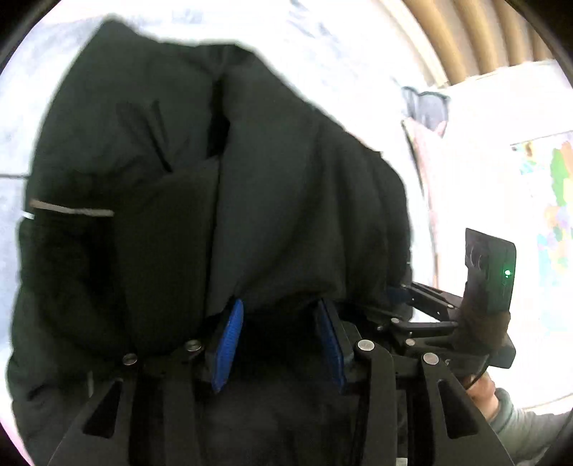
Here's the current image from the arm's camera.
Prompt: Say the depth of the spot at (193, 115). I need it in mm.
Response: Maybe 134 mm.

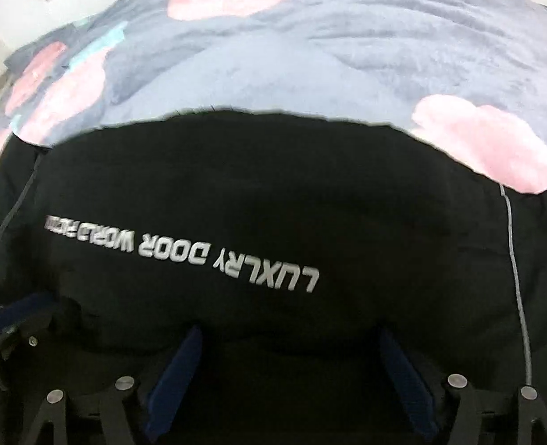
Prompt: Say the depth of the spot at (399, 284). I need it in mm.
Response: Maybe 108 mm.

